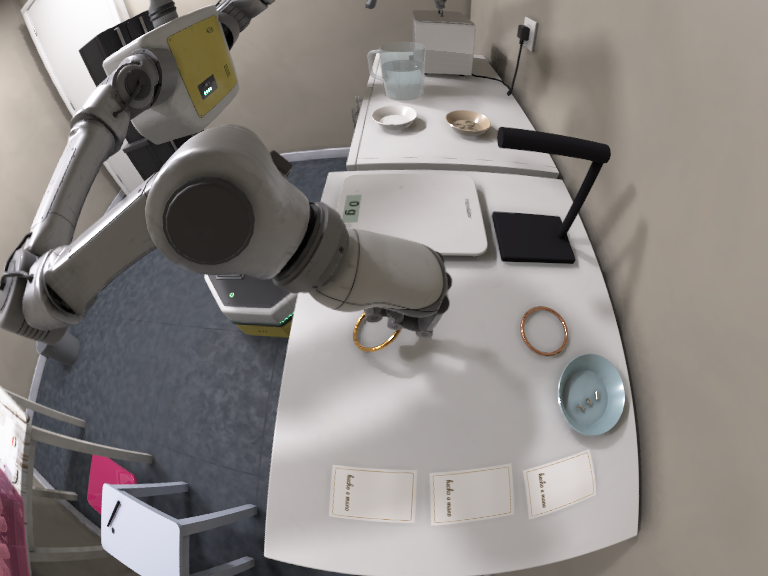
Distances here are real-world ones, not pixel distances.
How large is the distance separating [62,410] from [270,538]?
2.109 m

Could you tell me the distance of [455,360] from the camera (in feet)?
1.112

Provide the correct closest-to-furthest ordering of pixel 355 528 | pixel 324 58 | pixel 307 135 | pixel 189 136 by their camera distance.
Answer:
pixel 355 528, pixel 189 136, pixel 324 58, pixel 307 135

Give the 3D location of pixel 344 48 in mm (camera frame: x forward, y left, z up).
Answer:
(1230, 204, 1240)

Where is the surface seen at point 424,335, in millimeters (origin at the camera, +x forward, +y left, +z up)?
(286, -39, -45)

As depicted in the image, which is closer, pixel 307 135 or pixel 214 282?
pixel 214 282

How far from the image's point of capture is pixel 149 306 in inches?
53.84

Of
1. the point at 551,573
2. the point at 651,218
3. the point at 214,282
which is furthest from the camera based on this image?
the point at 214,282

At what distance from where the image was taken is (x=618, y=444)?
259 millimetres

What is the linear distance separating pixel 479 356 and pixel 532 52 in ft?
2.447

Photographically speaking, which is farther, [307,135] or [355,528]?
[307,135]

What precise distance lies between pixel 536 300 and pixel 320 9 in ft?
5.297

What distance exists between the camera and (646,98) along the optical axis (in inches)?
9.28

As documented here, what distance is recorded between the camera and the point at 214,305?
1.341m

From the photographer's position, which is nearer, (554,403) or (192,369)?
(554,403)

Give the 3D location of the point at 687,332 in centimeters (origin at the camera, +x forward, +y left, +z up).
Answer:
(21.6, -33.7, -4.9)

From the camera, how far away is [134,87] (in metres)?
0.308

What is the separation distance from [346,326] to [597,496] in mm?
378

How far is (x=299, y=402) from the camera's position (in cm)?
32.4

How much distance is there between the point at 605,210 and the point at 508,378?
1.039 feet

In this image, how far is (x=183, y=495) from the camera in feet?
2.865

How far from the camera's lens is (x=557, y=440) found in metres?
0.277

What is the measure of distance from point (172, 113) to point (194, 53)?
0.146 metres
